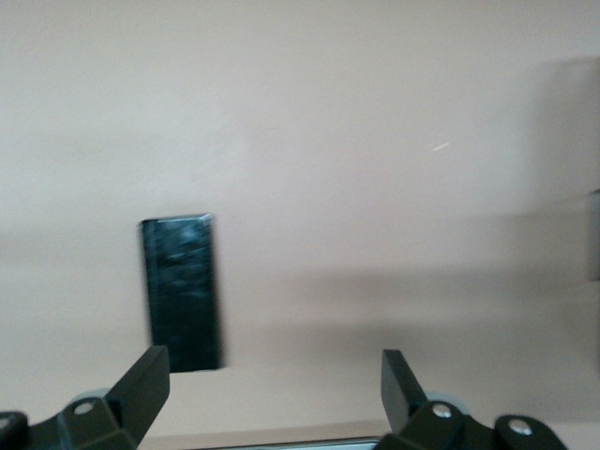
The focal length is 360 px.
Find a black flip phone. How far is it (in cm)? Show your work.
Position in the image: (178, 243)
Opposite edges: (175, 217), (190, 370)
Size in pixels = √((190 - 175)² + (370 - 217)²) = 154 px
Actual size ≈ 15.9 cm
Distance = focal length × actual size / size in pixels = 360 × 15.9 / 154 = 37.2 cm
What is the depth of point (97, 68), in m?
0.365
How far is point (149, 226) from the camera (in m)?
0.369
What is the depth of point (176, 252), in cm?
36.9
